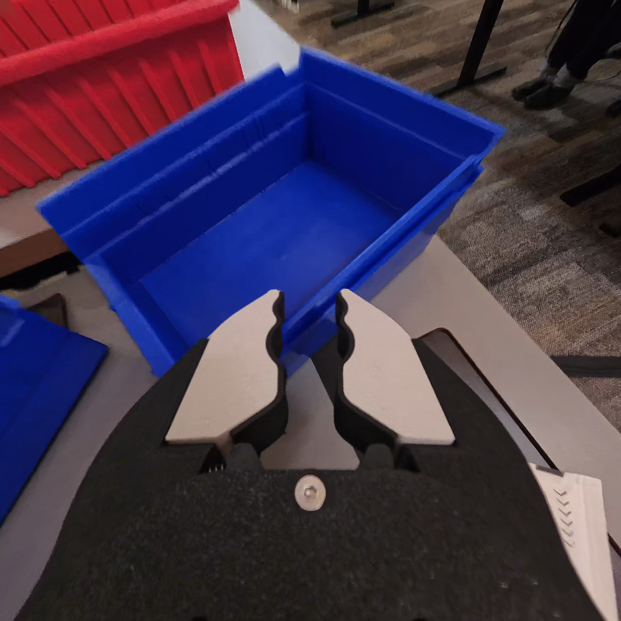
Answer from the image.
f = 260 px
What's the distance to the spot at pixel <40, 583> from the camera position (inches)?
I'd say 1.7 inches.
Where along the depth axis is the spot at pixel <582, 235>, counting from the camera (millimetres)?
Maybe 1102 millimetres.
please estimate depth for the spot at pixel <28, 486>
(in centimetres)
Estimated at 23.3 centimetres.
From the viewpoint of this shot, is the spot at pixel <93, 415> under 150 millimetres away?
No.
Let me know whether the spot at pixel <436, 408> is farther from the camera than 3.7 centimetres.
Yes.
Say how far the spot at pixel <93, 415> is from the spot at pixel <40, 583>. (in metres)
It comes to 0.278 metres.
